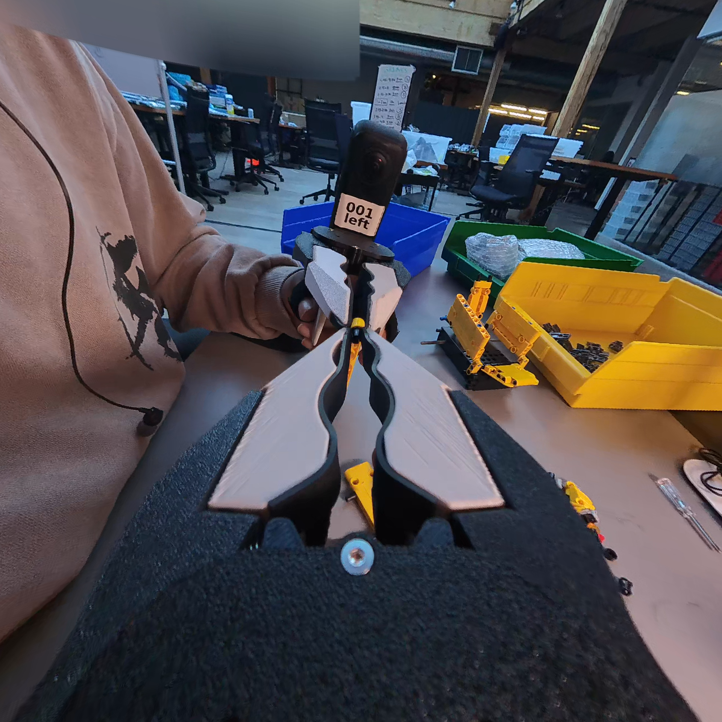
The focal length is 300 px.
For this image, determine the depth of point (479, 218).

4.545m.

When you look at this photo, can you tell me which of the two, point (81, 381) or point (682, 408), is positioned farther away from the camera that took it?

Point (682, 408).

Figure out whether point (608, 243) or point (305, 377) is nearer the camera.

Point (305, 377).

